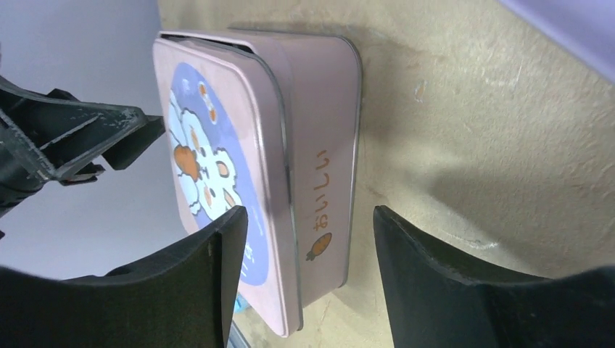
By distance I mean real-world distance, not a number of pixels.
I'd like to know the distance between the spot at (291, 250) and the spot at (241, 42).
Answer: 4.4 inches.
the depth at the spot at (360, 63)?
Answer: 6.5 inches.
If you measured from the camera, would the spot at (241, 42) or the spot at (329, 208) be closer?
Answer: The spot at (241, 42).
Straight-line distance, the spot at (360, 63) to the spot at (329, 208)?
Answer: 3.2 inches.
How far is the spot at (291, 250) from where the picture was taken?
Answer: 6.9 inches.
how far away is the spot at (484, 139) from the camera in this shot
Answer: 5.0 inches.
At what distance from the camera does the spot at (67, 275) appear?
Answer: 20.2 inches.
